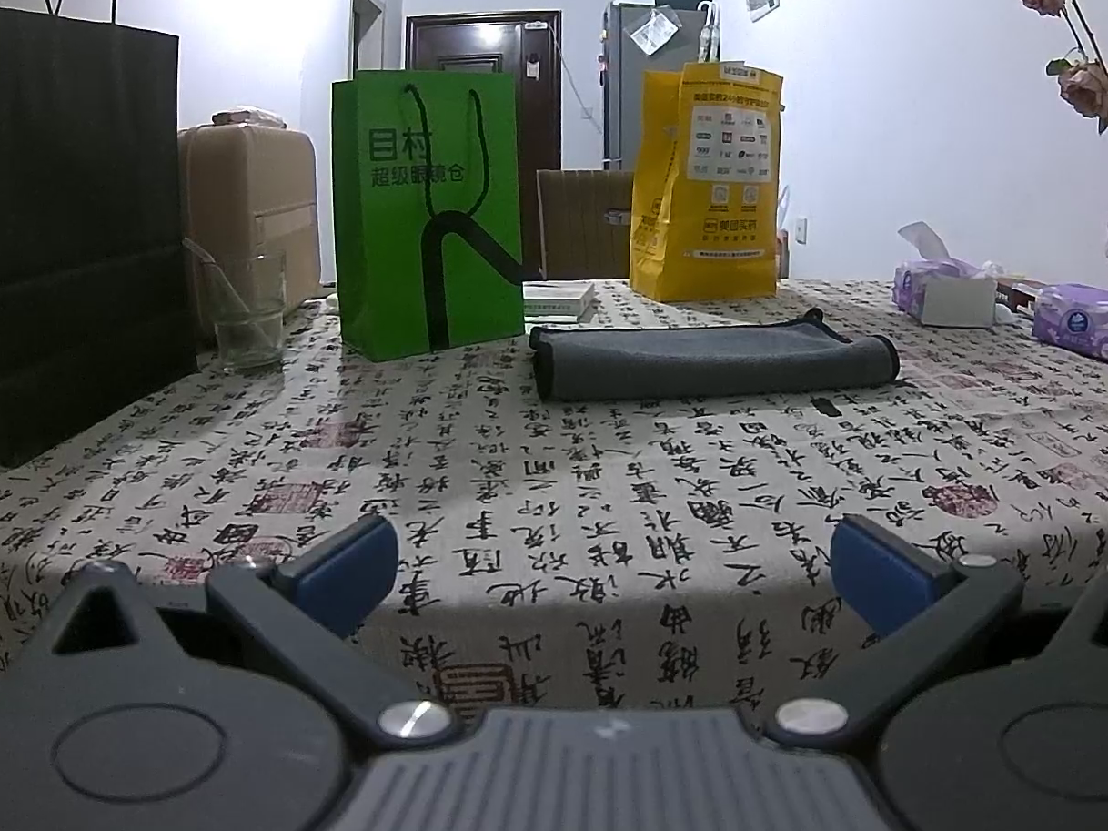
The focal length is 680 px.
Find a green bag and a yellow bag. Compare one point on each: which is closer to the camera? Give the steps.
Green bag: pixel (425, 148), depth ≈ 59.5 cm
Yellow bag: pixel (702, 222), depth ≈ 84.1 cm
Depths: 59.5 < 84.1
Answer: green bag
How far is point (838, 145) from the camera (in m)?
1.95
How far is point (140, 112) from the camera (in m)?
0.45
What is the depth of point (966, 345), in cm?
67.1
